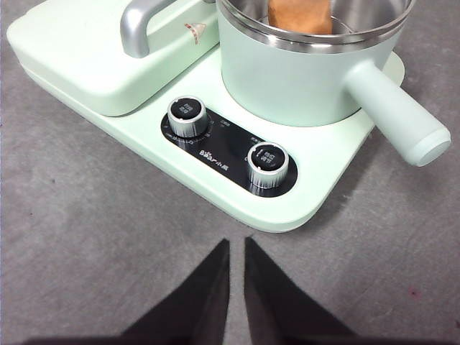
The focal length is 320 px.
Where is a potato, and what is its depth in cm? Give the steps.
Position in the image: (300, 16)
Edge pixels: (269, 17), (330, 17)
Apparent size = 330 − 269 = 61 px
Real size ≈ 5.2 cm
Distance from the camera = focal length × real size ÷ apparent size = 320 × 5.2 ÷ 61 = 27.3 cm
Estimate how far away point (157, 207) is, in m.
0.313
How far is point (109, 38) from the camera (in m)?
0.309
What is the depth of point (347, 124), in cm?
29.7
